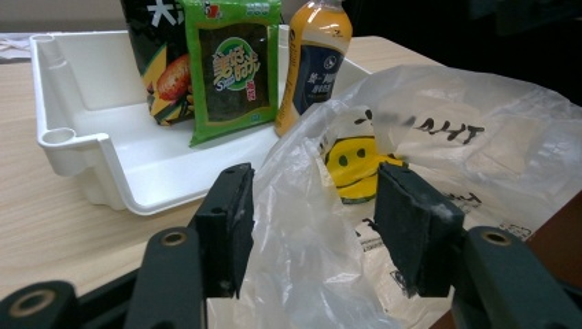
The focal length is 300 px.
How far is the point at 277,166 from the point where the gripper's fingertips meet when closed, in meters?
0.04

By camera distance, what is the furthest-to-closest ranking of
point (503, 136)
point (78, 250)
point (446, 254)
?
point (503, 136), point (78, 250), point (446, 254)

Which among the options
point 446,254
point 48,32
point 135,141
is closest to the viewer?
point 446,254

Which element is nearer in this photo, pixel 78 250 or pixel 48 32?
pixel 78 250

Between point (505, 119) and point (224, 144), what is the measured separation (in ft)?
0.87

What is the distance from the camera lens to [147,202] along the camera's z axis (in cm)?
24.4

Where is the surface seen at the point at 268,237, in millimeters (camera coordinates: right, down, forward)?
(-9, 31, 126)

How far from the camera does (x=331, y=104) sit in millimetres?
180

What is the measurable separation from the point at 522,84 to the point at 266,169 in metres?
0.25

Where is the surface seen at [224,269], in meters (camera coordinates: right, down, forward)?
(-0.016, 0.026, 0.074)

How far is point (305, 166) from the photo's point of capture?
155mm

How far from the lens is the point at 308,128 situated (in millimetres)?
170

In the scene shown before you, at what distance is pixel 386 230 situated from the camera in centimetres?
9.7

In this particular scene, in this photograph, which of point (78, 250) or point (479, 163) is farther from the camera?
point (479, 163)

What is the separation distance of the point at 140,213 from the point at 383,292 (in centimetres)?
18.4

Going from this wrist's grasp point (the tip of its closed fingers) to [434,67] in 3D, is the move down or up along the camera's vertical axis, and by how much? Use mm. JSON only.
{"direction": "up", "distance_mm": 84}

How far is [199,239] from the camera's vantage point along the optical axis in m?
0.07

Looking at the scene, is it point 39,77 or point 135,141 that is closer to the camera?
point 39,77

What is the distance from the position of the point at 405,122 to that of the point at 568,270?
6.36 inches

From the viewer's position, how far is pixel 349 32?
0.888ft

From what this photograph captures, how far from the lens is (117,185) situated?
19.7cm

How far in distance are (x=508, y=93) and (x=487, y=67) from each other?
3.432 ft

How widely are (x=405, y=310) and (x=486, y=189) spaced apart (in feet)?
0.48

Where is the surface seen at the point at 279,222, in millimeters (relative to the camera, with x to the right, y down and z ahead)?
(-5, 26, 134)

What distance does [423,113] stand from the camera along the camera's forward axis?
25.8 centimetres

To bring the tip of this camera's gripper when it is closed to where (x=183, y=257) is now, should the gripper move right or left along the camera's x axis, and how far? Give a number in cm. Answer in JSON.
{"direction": "left", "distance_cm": 3.2}

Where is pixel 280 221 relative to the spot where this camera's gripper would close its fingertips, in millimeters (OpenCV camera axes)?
(-14, 18, 21)
